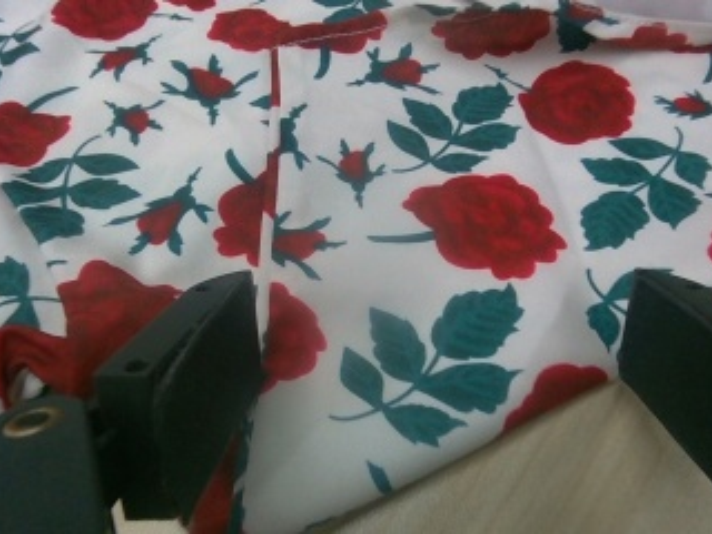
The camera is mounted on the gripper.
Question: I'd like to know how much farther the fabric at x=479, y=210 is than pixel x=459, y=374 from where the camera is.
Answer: About 2.1 cm further away.

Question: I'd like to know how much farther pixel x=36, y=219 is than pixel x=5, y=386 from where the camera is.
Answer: About 3.0 cm further away.

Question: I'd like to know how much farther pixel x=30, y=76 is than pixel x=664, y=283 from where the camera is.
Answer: About 8.2 cm further away.

